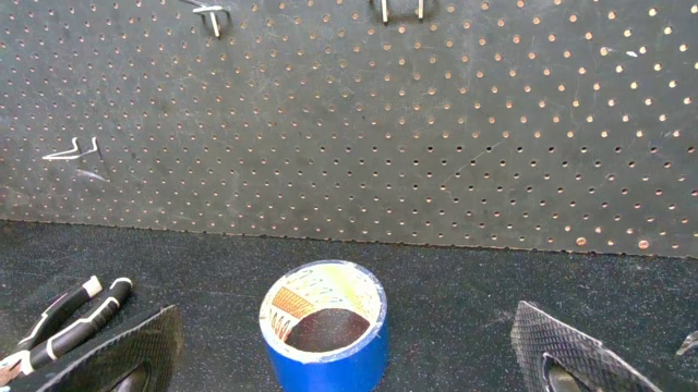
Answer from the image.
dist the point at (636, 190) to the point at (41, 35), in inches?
23.4 in
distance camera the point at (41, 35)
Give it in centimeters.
36.8 cm
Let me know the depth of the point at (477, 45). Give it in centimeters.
28.9 cm
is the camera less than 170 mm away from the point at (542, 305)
no
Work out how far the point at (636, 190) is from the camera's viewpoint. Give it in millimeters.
308 mm
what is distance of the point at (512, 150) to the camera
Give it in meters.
0.318 m
